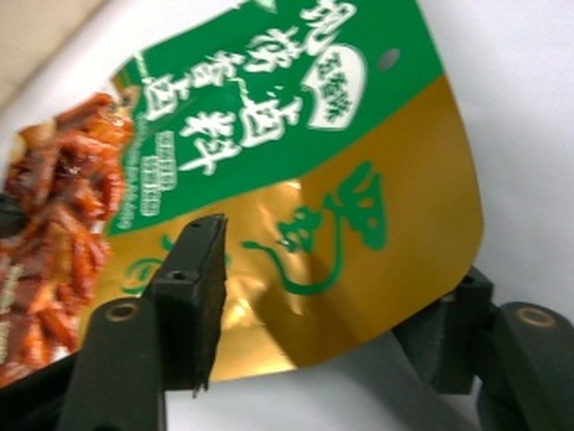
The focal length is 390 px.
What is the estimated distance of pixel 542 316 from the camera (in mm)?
65

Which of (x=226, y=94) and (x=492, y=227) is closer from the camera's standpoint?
(x=492, y=227)

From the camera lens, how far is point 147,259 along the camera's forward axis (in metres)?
0.139

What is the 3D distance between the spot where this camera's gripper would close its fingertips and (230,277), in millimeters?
26

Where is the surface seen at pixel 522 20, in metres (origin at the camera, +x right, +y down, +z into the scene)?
(0.085, -0.070, 0.144)

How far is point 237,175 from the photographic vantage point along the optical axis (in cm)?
14.9

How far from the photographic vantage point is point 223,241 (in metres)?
0.101

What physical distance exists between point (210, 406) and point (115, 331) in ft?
0.240

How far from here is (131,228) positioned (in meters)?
0.153

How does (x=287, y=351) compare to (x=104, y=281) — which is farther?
(x=104, y=281)

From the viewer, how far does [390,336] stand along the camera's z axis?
0.374 ft

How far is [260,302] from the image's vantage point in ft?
0.371

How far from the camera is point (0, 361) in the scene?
0.152 m

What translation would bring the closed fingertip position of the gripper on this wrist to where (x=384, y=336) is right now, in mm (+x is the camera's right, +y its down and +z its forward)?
(26, 29, 2)

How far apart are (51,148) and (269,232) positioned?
0.487 ft

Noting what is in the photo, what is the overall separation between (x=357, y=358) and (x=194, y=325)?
5.7 centimetres

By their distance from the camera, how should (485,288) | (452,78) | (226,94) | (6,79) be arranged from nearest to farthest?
1. (485,288)
2. (452,78)
3. (226,94)
4. (6,79)

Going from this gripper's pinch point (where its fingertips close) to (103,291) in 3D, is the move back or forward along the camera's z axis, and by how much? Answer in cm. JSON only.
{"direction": "forward", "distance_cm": 3.2}

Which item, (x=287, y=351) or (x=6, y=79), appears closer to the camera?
(x=287, y=351)

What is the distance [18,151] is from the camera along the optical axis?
0.214 meters

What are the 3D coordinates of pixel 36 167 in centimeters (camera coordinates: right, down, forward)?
(-13.1, -2.5, 19.6)

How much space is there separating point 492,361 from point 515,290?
1.90 inches

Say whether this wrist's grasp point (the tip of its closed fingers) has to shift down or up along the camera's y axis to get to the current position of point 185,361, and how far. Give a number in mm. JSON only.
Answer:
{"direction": "down", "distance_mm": 22}

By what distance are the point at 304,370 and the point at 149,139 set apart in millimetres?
119

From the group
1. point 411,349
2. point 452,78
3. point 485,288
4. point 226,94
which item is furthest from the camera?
point 226,94

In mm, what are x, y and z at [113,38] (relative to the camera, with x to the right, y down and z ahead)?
(-117, -119, 255)

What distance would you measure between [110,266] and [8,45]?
19.7 cm
